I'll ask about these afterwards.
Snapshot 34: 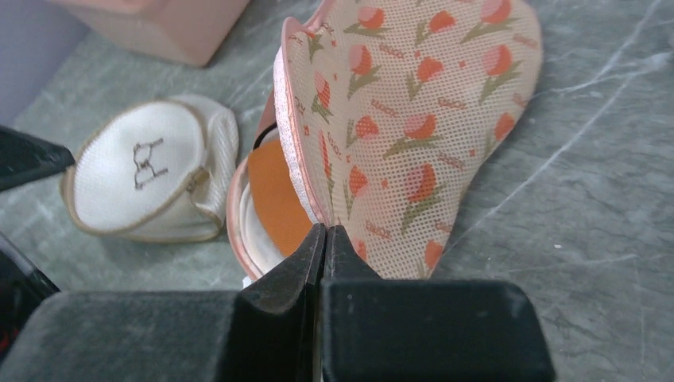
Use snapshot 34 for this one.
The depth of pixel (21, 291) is 36 cm.
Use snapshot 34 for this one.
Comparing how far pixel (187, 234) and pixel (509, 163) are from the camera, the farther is pixel (187, 234).
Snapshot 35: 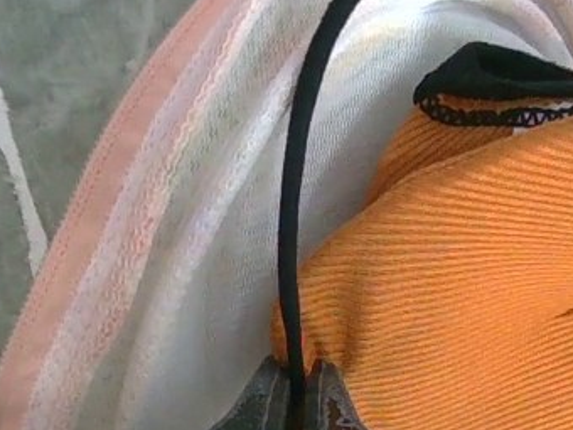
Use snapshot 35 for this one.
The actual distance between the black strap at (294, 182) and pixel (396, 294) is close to 3 cm.
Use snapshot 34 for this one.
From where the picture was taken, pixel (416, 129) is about 26 cm away.
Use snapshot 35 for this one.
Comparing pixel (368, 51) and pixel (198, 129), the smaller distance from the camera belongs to pixel (198, 129).
